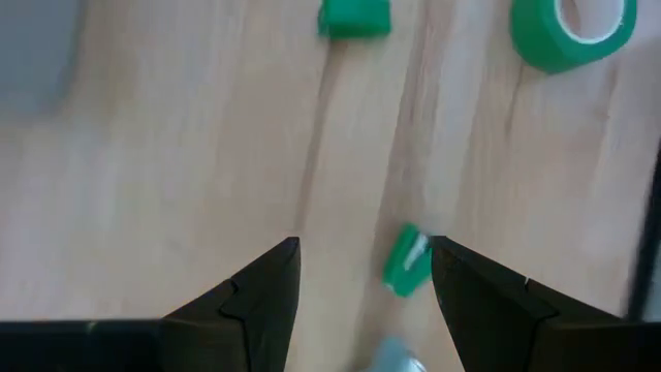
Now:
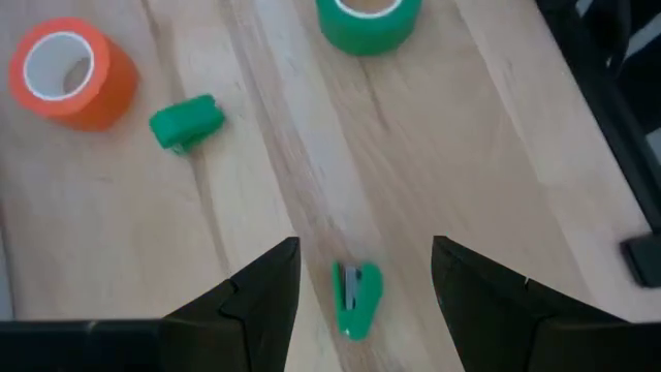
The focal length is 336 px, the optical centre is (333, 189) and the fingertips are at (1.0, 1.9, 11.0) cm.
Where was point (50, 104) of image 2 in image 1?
out of view
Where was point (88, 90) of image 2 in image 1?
out of view
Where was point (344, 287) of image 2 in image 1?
[410, 249]
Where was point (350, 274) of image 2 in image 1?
[420, 240]
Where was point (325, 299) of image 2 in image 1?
[382, 249]
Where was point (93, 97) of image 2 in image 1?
out of view
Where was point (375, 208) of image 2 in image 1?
[461, 196]
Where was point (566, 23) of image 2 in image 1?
out of view
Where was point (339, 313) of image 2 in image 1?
[396, 269]
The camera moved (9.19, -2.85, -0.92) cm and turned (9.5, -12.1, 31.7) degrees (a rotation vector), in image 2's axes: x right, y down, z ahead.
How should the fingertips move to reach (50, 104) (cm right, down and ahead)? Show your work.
In image 1: out of view, so can't triangulate
Estimated depth ≈ 19.3 cm
Right of the camera ≈ -16.5 cm
Down from the camera ≈ -4.9 cm
From the fingertips = (right, down, depth) − fingertips = (-16.5, -4.9, 19.3) − (1.0, 1.9, 11.0) = (-17.5, -6.8, 8.3) cm
Between the fingers? no
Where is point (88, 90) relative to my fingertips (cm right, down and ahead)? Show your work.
In image 1: out of view, so can't triangulate
Estimated depth ≈ 19.3 cm
Right of the camera ≈ -14.3 cm
Down from the camera ≈ -5.8 cm
From the fingertips = (right, down, depth) − fingertips = (-14.3, -5.8, 19.3) − (1.0, 1.9, 11.0) = (-15.3, -7.7, 8.3) cm
Between the fingers? no
